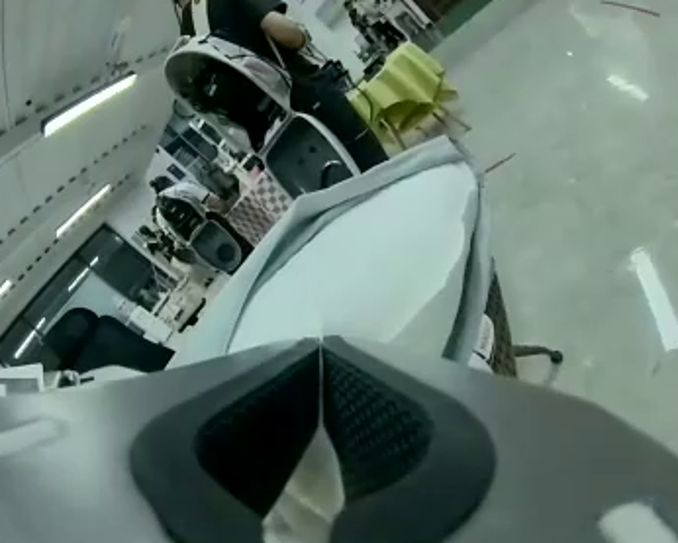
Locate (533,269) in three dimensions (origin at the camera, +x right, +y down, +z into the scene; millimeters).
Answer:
(708, 22, 996)

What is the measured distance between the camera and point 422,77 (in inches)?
59.94

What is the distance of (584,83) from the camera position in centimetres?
111.6

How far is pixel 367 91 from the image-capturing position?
158.3 cm

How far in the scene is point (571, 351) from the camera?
29.98 inches

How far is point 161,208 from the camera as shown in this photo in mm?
2174

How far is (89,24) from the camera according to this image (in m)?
1.482

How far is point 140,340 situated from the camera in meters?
1.448

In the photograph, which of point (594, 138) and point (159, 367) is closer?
point (594, 138)

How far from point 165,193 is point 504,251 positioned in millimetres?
2433

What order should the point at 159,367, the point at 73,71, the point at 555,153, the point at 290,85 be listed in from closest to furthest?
the point at 290,85, the point at 555,153, the point at 159,367, the point at 73,71

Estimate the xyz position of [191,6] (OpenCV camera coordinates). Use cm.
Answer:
(-55.5, -94.8, 72.7)

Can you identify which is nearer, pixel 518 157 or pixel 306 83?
pixel 306 83

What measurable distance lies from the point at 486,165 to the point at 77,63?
3.652 metres

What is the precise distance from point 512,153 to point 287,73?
124.2 cm

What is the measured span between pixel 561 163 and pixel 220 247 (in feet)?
7.763

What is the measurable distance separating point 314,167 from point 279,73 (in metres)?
0.352

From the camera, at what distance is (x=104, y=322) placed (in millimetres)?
1362

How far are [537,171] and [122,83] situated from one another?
366.3 centimetres

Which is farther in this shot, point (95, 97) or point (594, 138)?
point (95, 97)

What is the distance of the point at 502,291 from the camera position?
106.7 centimetres

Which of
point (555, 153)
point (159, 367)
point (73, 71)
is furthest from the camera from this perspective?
point (73, 71)

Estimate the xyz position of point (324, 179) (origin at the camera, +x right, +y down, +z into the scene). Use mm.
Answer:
(-51, -325, 1012)
